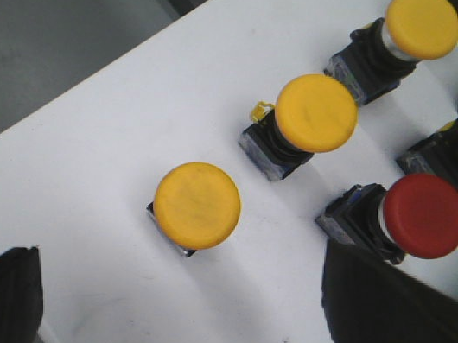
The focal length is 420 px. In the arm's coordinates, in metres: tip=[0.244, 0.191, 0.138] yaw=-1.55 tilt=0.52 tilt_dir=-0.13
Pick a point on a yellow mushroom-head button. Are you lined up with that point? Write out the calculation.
Yellow mushroom-head button: at (420, 17)
Spot straight below the gripper: (154, 270)
Gap right in the picture: about 0.123 m
Gap up in the picture: about 0.129 m
Picture right, in the arm's axes = (cos(yaw), sin(yaw)) = (cos(-1.55), sin(-1.55)) = (0.021, -1.000)
Picture up, in the arm's axes = (-sin(yaw), cos(yaw)) = (1.000, 0.021)
Move = gap right * picture right + gap up * picture up = 0.123 * (0.021, -1.000) + 0.129 * (1.000, 0.021) = (0.132, -0.120) m
New position = tip + move = (0.244, 0.191) + (0.132, -0.120) = (0.376, 0.071) m
Distance to move = sqrt(0.132^2 + (-0.120)^2) = 0.178 m
Lined up (within 0.02 m)? 0.178 >= 0.02, so no
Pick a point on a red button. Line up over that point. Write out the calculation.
Red button: at (420, 206)
Spot straight below the gripper: (154, 270)
Gap right in the picture: about 0.114 m
Gap up in the picture: about 0.036 m
Picture right, in the arm's axes = (cos(yaw), sin(yaw)) = (cos(-1.55), sin(-1.55)) = (0.021, -1.000)
Picture up, in the arm's axes = (-sin(yaw), cos(yaw)) = (1.000, 0.021)
Move = gap right * picture right + gap up * picture up = 0.114 * (0.021, -1.000) + 0.036 * (1.000, 0.021) = (0.038, -0.113) m
New position = tip + move = (0.244, 0.191) + (0.038, -0.113) = (0.282, 0.078) m
Distance to move = sqrt(0.038^2 + (-0.113)^2) = 0.119 m
Lined up already (within 0.02 m)? 0.119 >= 0.02, so no
